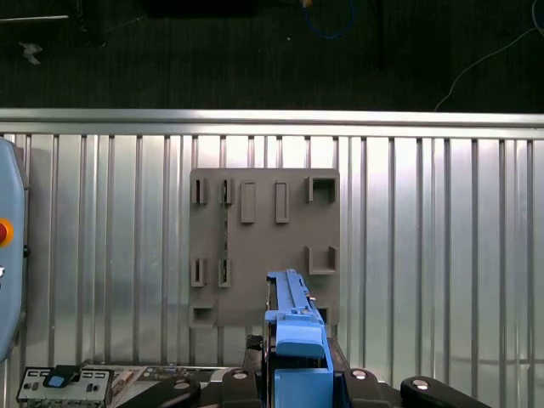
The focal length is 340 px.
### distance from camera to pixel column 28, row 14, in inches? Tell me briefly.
Pixel column 28, row 14 has a depth from the camera of 48.0 inches.

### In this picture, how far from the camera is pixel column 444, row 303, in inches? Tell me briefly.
Measured from the camera, pixel column 444, row 303 is 18.6 inches away.

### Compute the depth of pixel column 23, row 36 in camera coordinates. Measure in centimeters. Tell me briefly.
Pixel column 23, row 36 sits 127.7 centimeters from the camera.

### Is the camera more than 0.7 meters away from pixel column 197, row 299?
No.

